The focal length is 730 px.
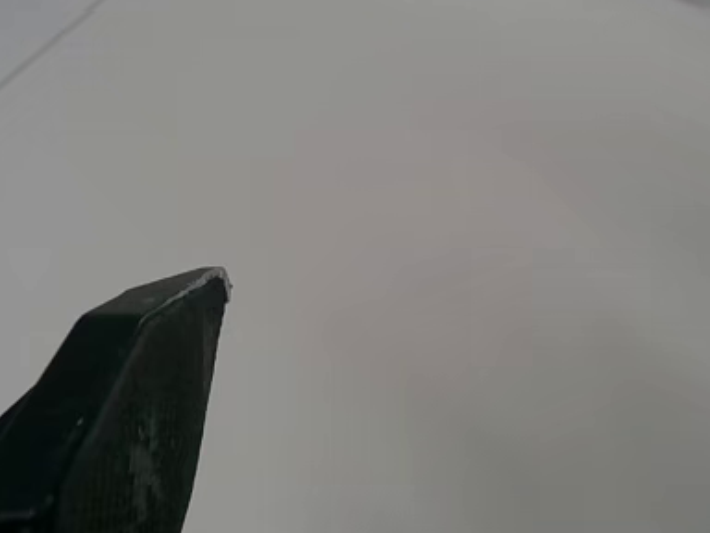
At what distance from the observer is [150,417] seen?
7.5 cm

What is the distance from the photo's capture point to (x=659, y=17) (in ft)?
0.84

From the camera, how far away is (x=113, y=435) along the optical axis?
0.07m

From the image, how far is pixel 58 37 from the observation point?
33.3cm

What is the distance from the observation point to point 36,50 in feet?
1.09

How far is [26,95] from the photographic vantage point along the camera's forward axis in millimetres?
322

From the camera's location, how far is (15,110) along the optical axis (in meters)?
0.32

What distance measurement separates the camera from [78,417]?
0.06m
